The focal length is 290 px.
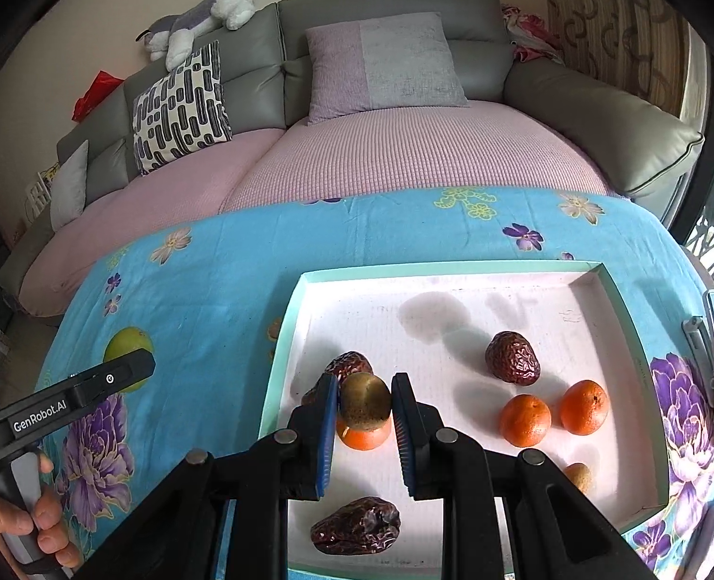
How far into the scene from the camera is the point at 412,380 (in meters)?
0.203

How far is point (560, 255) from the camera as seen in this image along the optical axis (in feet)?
0.839

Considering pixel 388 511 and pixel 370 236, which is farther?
pixel 370 236

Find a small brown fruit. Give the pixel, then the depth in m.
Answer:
(364, 403), 0.108 m

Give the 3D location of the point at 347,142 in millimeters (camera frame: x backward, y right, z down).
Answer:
(-506, -20, -284)

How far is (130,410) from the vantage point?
0.712 ft

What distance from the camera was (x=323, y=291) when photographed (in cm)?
26.5

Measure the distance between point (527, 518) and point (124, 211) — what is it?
0.924 meters

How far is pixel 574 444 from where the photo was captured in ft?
0.464

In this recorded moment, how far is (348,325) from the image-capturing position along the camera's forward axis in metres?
0.244

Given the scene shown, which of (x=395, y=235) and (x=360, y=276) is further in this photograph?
(x=395, y=235)

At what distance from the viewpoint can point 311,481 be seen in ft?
0.206

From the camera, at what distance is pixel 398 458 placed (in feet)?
0.551

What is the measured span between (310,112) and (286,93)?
10.21 inches

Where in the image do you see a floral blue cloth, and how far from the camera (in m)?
(211, 285), 0.315 m

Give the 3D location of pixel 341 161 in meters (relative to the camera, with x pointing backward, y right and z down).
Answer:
(-0.453, -0.026, -0.216)

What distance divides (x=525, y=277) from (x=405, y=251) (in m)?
0.123

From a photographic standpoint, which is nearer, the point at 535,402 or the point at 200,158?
the point at 535,402

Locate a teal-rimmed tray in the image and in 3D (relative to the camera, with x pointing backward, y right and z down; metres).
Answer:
(286, 333), at (-0.220, -0.056, 0.033)
